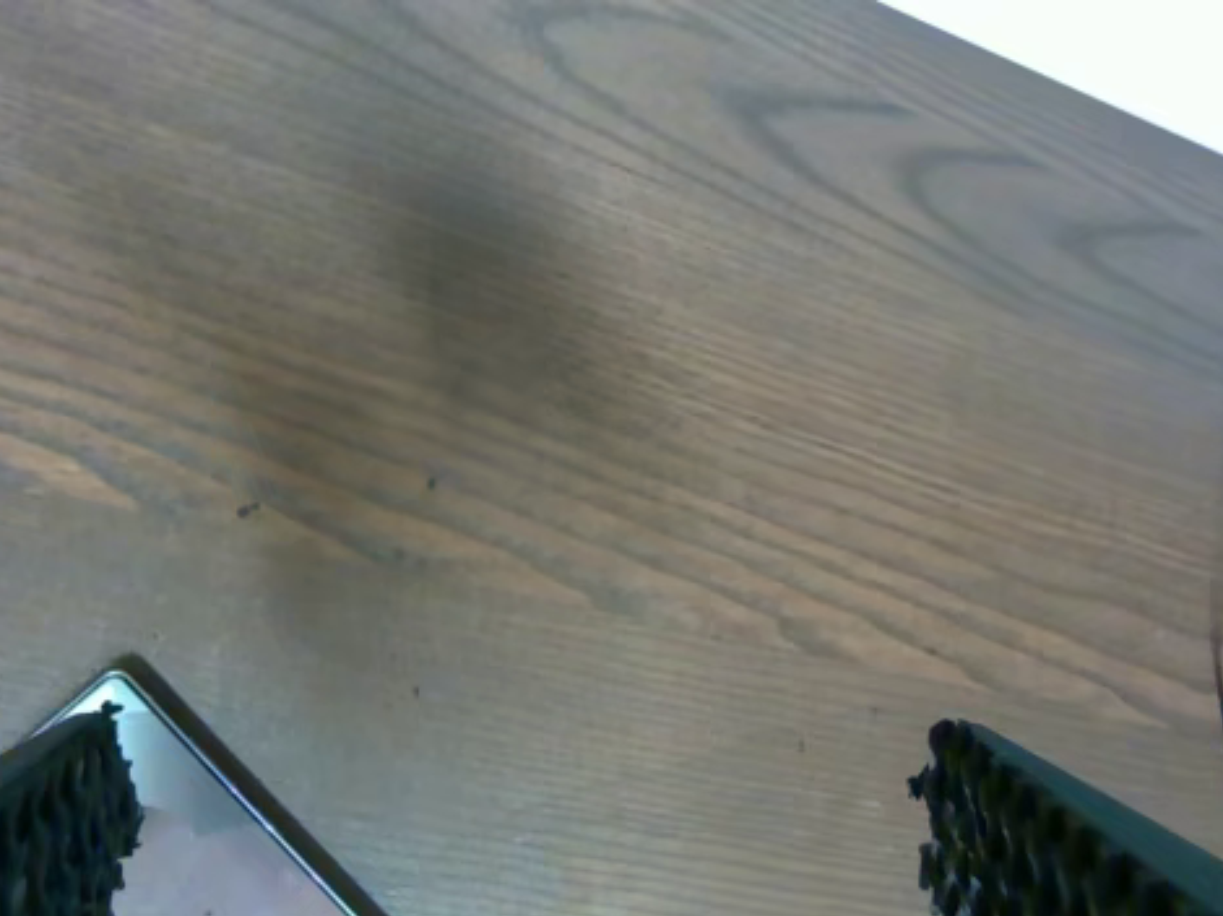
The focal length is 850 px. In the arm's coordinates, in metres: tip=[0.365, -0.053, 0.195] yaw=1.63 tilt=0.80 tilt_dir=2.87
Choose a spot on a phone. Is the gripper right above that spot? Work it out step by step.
Phone: pixel (227, 873)
Spot straight below the gripper: (350, 738)
Gap right in the picture ≈ -0.034 m
Gap up in the picture ≈ -0.040 m
Picture right, in the arm's axes = (cos(yaw), sin(yaw)) = (cos(1.63), sin(1.63)) = (-0.059, 0.998)
Picture up, in the arm's axes = (-sin(yaw), cos(yaw)) = (-0.998, -0.059)
Move = gap right × picture right + gap up × picture up = -0.034 × (-0.059, 0.998) + (-0.040) × (-0.998, -0.059) = (0.042, -0.032) m
New position = tip + move = (0.365, -0.053) + (0.042, -0.032) = (0.407, -0.085) m
Length of the move = √(0.042² + (-0.032)²) = 0.053 m
Lined up (within 0.02 m)? 0.053 ≥ 0.02, so no
